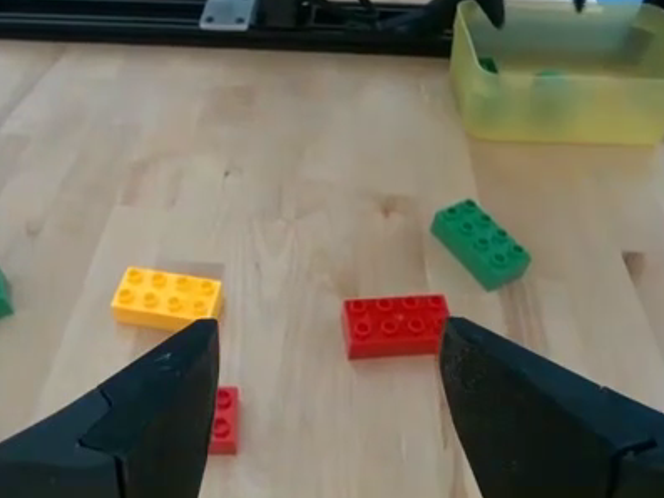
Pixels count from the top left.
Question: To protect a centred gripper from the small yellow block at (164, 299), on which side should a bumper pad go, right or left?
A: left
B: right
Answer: A

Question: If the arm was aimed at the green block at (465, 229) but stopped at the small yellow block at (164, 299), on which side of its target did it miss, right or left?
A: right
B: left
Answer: B

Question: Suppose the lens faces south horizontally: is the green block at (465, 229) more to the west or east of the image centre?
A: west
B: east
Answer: A

